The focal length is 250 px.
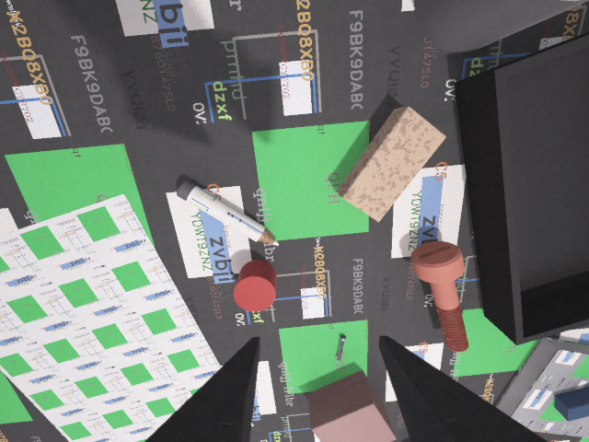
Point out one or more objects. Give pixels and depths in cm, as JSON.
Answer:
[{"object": "box", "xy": [390, 162], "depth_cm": 18.1}, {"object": "bolt", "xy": [440, 270], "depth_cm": 19.8}, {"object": "cap", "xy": [256, 286], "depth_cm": 20.6}, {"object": "block", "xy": [350, 412], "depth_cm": 24.7}, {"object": "tray", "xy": [538, 188], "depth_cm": 21.5}, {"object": "marker", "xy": [224, 213], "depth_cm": 19.9}]

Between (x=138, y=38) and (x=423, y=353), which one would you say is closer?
(x=138, y=38)

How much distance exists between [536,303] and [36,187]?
458 millimetres

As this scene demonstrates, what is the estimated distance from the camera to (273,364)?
271 mm

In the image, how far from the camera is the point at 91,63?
0.17m

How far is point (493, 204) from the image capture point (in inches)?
7.56

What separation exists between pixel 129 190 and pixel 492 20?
26.4 centimetres

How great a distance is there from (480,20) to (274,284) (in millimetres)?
216

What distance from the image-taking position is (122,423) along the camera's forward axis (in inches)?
11.43

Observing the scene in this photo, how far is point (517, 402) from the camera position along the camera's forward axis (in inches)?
11.24

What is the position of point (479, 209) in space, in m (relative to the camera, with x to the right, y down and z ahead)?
(0.154, -0.010, 0.211)

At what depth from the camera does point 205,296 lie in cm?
24.0

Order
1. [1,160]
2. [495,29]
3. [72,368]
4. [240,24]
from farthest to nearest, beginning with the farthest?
[72,368] > [1,160] > [240,24] > [495,29]

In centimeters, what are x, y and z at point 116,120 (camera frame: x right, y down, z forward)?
(-13.2, -7.5, 18.8)

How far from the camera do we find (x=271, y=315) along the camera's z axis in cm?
25.0

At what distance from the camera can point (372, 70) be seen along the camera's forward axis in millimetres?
184

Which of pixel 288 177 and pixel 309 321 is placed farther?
pixel 309 321

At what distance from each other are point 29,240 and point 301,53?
0.27 meters
